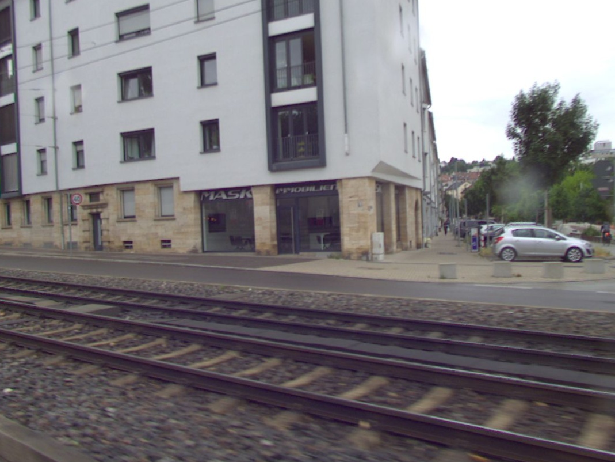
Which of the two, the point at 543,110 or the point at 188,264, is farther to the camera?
the point at 543,110

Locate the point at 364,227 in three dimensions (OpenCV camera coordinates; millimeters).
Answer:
(2329, -156, 23750)

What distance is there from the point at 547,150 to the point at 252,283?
16.8 m

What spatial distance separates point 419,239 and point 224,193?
15609mm

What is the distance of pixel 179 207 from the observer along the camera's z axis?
28076 mm

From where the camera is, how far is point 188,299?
39.8 ft

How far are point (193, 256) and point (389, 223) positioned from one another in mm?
9714

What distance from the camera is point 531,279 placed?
16.9m

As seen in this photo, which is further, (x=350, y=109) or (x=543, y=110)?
(x=543, y=110)

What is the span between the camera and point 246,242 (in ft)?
95.3

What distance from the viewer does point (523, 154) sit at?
2710 centimetres

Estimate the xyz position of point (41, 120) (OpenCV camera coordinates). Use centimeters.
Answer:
(-1633, -655, 3427)

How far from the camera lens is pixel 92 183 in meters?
30.6

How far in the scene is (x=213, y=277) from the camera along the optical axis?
1766 cm

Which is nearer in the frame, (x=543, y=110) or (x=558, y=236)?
(x=558, y=236)

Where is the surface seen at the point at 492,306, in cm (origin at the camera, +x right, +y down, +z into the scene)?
(329, 132, 1049)

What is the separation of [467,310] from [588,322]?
6.16 feet

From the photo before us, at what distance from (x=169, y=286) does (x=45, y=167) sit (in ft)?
77.7

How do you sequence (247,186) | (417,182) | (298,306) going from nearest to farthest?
(298,306), (247,186), (417,182)

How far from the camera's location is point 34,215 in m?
34.6

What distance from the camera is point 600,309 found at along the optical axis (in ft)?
32.5

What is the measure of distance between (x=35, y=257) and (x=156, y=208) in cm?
685

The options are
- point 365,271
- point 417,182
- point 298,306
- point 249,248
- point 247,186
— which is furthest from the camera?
point 417,182
